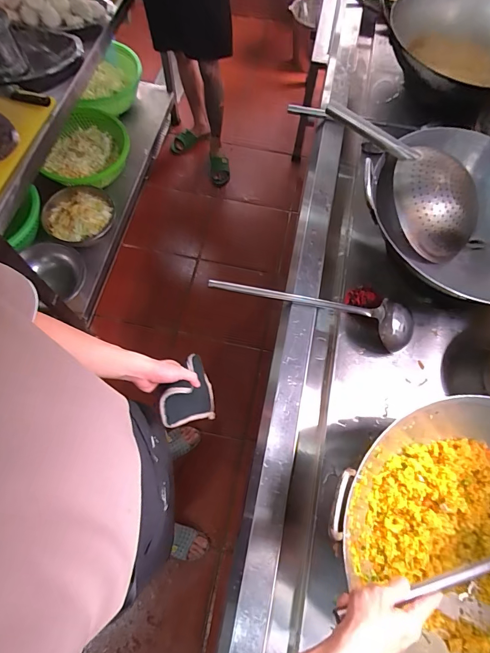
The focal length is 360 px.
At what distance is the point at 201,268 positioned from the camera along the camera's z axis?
1793mm

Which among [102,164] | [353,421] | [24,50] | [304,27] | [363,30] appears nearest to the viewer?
[353,421]

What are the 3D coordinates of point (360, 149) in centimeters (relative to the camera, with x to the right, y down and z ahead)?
(35.1, -53.8, 110.4)

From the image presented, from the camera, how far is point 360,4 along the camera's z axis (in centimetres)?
126.9

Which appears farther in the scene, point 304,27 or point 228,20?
point 304,27

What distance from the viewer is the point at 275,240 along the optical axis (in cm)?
204.4

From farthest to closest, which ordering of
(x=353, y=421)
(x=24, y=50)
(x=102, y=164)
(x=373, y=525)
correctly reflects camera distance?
(x=102, y=164), (x=24, y=50), (x=353, y=421), (x=373, y=525)

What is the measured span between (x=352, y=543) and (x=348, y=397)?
333 mm

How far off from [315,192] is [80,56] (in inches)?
33.51

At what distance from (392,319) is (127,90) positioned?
5.714ft

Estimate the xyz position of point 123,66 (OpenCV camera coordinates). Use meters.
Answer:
(-0.587, -1.257, 1.769)

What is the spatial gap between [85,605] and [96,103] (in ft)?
6.14

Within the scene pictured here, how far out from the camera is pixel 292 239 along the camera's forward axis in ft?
6.61

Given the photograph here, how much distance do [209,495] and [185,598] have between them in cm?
36.7

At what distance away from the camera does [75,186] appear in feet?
5.18

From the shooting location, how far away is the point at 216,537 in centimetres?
148.6

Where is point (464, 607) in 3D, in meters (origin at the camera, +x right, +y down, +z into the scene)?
(0.399, 0.512, 0.651)

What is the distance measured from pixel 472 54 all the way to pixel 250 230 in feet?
3.83

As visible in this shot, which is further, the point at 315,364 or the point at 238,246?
the point at 238,246

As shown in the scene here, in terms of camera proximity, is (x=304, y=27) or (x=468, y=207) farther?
(x=304, y=27)

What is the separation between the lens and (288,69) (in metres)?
2.25

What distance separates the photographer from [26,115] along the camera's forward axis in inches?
40.13

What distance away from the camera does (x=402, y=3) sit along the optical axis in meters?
1.11
